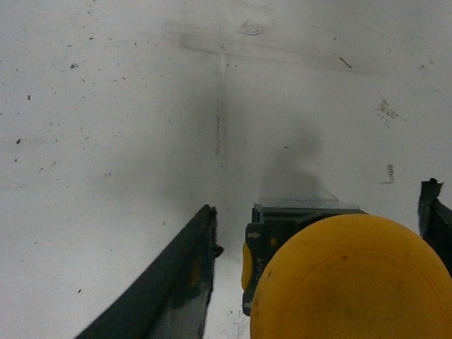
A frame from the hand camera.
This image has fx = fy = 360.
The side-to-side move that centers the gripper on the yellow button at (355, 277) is 7 mm right.
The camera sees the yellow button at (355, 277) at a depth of 63 mm.
